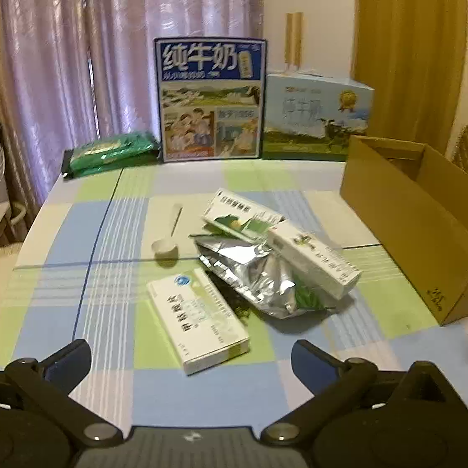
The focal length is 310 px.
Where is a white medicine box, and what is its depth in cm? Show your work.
Location: (199, 319)
Opposite edges: (166, 331), (226, 303)
Size in pixels = sqrt((226 - 166)**2 + (331 - 303)**2) = 66 px
Physical size ~ 7.3 cm
Distance from the camera = focal length * physical size / size in pixels = 310 * 7.3 / 66 = 34.3 cm
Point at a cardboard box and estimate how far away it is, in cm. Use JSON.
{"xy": [432, 234], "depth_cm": 32.1}
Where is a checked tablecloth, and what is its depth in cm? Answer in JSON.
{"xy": [111, 317], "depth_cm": 35.7}
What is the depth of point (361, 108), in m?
0.585
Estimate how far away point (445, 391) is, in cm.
6.2
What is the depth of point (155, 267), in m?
0.421
